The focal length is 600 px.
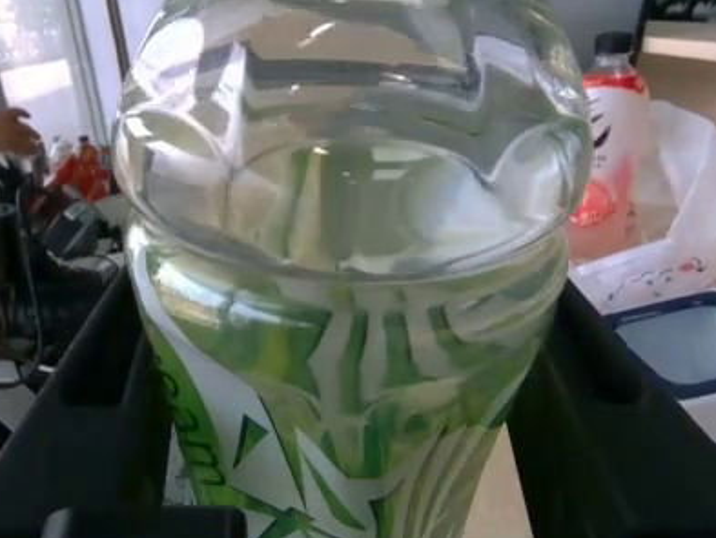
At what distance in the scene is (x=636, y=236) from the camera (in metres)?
0.600

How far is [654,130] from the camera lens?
0.571m

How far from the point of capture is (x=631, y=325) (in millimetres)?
391

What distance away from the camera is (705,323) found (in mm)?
375

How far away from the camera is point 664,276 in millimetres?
468

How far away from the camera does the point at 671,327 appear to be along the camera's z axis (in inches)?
14.98

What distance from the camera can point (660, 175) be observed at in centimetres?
58.5

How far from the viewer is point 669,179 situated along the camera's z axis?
0.581 m
